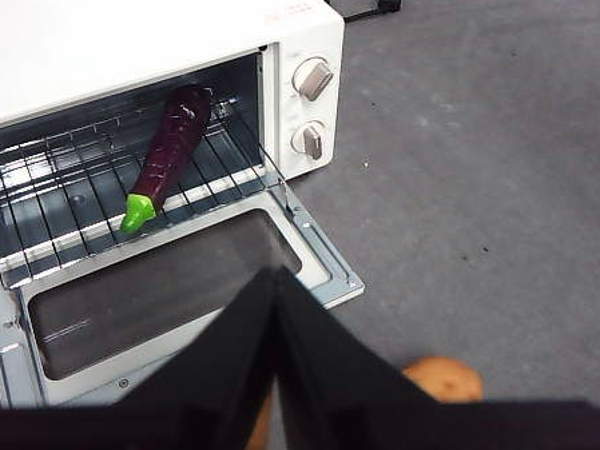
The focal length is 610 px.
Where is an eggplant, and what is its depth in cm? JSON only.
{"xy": [167, 158], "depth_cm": 52.8}
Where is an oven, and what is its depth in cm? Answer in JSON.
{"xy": [91, 4], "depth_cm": 53.0}
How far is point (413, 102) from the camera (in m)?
0.755
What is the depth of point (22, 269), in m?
0.532
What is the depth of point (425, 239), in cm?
60.3
